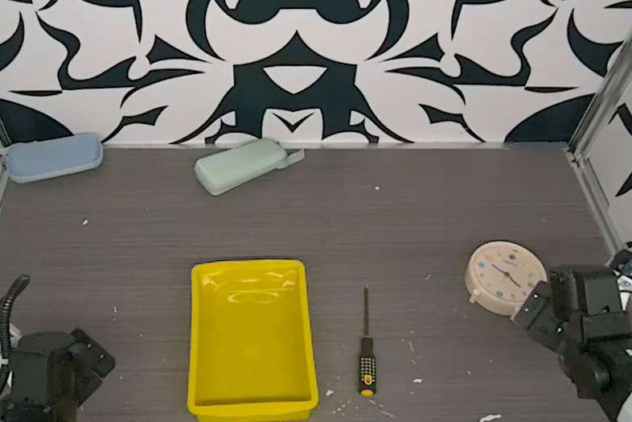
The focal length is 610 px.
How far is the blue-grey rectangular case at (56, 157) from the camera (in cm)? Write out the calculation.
True size ≈ 18.1 cm
Edge pixels: (8, 165), (103, 149)
Apparent size = √((103 − 8)² + (165 − 149)²) = 96 px
Distance from the camera = focal length × true size ÷ apparent size = 610 × 18.1 ÷ 96 = 115.0 cm
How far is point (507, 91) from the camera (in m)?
1.19
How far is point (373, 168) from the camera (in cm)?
125.6
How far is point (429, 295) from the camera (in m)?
1.01
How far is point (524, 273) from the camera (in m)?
1.01
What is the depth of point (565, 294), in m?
0.64
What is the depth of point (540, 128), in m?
1.24
